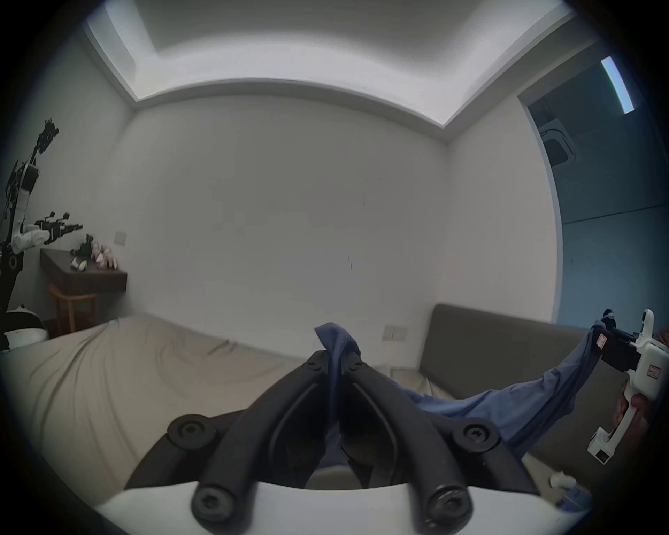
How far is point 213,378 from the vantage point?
2.148ft

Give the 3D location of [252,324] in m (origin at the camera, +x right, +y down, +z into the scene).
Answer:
(-0.495, 0.335, 1.093)

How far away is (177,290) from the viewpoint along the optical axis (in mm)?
1023

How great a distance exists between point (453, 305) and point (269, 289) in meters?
1.115

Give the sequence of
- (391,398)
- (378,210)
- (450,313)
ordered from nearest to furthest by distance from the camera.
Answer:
(391,398) < (450,313) < (378,210)

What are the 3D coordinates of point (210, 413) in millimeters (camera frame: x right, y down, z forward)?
(-406, 478, 448)

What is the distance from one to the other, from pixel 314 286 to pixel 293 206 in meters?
0.500

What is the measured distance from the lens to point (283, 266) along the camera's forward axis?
1129 mm

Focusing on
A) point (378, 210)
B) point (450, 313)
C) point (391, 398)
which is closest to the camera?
point (391, 398)

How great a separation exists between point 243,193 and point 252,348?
3.151 feet

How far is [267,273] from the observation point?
1.115m

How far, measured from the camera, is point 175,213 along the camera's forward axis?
1.027 meters

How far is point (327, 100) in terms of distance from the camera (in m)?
1.184

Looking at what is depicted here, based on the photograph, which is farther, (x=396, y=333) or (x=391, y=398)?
(x=396, y=333)

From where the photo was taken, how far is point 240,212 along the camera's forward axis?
1098 mm

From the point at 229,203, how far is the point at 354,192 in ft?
2.611

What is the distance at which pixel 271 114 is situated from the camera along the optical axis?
3.741 feet

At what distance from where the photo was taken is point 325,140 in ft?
3.902

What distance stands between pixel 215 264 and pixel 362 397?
4.080 feet

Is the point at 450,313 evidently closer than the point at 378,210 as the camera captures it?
Yes

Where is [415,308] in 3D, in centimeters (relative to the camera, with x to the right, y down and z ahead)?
(54.4, 26.9, 124.1)

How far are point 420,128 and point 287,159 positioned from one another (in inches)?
43.94

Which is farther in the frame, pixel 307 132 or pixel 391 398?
pixel 307 132
